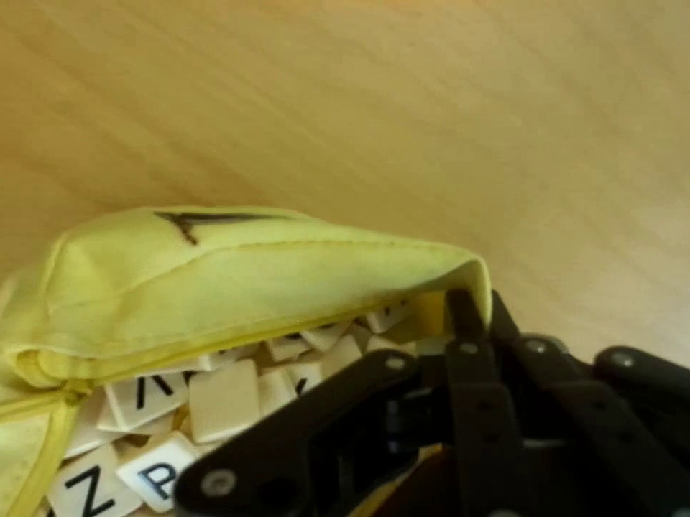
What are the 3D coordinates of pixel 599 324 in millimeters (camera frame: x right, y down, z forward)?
(90, 23, 181)

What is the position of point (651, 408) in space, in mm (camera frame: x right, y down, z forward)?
(66, 32, 108)

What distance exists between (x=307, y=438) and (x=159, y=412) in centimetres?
7.3

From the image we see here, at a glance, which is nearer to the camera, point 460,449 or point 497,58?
point 460,449

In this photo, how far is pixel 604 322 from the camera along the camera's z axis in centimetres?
18.2

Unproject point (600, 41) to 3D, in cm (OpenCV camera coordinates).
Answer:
(9.6, -8.2, 19.3)

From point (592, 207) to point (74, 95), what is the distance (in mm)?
174

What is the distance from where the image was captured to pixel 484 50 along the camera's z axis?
0.607 feet

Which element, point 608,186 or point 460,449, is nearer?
point 460,449

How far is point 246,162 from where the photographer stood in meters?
0.169

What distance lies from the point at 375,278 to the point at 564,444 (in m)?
0.073

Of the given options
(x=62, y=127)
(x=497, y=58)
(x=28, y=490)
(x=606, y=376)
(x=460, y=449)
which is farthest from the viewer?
(x=497, y=58)

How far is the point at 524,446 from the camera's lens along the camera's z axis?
0.086 metres

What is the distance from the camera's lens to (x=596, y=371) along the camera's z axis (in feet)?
0.387

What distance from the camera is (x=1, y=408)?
140 mm

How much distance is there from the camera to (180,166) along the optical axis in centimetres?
16.6

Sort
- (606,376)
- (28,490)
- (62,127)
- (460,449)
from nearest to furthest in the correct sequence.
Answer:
(460,449)
(606,376)
(28,490)
(62,127)

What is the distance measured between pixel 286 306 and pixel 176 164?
0.057 meters

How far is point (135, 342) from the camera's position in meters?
0.147

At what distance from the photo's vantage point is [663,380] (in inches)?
4.25

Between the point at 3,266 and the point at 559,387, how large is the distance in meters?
0.150

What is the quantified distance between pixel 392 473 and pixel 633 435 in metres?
0.053

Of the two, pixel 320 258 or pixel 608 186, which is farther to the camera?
pixel 608 186
